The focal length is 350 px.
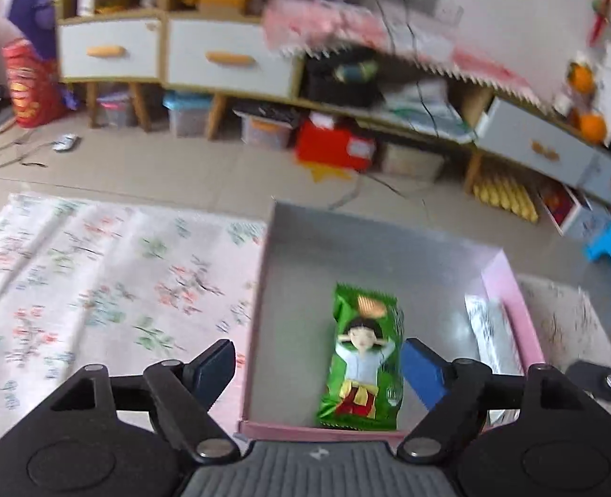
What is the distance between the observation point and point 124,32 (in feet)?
2.424

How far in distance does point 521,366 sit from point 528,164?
35.85 inches

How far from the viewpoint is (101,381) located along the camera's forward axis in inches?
3.07

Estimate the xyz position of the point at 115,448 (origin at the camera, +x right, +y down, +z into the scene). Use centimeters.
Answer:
(-3.7, 3.8, 5.3)

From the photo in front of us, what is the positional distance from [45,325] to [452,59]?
1003 mm

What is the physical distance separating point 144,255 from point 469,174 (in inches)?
41.41

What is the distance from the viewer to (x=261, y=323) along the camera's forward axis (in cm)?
26.7

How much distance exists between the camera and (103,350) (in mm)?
221

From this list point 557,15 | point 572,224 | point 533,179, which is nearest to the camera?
point 557,15

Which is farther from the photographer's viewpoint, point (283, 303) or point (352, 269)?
point (352, 269)

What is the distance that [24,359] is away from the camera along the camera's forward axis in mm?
195

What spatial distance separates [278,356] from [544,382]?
7.86 inches

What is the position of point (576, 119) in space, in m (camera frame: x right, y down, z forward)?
(0.890, -0.440, 0.851)

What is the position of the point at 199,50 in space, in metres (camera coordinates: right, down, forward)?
(-0.281, -0.523, 0.795)

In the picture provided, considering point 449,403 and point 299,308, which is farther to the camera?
point 299,308

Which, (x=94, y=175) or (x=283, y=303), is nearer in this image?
(x=283, y=303)

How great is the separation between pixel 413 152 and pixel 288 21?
527 millimetres

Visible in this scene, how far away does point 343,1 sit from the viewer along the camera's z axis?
2.897ft

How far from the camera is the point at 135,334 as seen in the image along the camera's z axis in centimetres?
23.7

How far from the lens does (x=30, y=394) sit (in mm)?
179

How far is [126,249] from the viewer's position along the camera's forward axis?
288 mm

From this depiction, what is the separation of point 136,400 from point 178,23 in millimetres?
949

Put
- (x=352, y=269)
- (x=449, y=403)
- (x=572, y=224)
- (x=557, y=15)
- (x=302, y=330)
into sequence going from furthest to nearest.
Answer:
(x=572, y=224) > (x=557, y=15) > (x=352, y=269) > (x=302, y=330) > (x=449, y=403)
